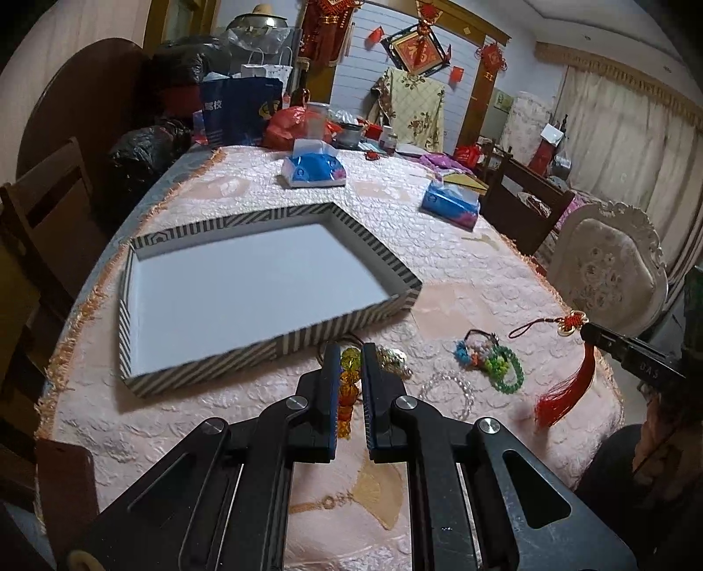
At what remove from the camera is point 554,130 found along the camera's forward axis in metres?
2.249

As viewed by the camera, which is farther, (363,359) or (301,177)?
(301,177)

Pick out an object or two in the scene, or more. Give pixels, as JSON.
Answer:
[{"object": "amber-and-green bead string", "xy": [347, 387]}]

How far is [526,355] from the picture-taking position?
30.6cm

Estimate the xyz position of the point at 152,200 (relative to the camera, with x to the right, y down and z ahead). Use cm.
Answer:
(-42.5, -18.9, 45.4)

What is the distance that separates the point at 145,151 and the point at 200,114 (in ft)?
1.193

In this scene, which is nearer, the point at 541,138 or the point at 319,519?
the point at 319,519

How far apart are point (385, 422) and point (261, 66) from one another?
1225mm

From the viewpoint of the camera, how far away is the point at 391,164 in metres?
0.846

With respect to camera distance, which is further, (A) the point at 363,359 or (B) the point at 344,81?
(B) the point at 344,81

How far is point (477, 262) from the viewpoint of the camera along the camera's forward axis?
1.503ft

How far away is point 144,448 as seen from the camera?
14.8cm

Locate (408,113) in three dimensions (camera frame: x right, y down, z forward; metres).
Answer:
(0.686, -1.968, 2.549)

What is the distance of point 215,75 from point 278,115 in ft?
1.975

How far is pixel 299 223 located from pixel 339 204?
134 mm

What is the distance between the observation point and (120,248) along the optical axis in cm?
32.4

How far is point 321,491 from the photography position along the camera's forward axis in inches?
6.50

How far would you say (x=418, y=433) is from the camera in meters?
0.065
